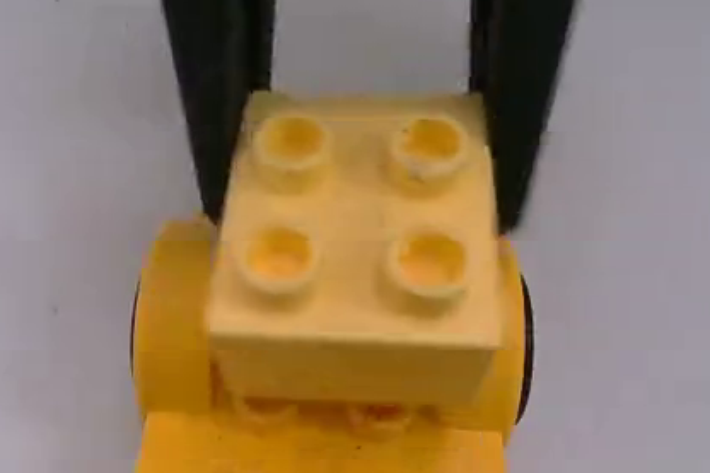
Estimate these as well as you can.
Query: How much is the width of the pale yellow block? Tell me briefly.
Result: Maybe 1.3 inches.
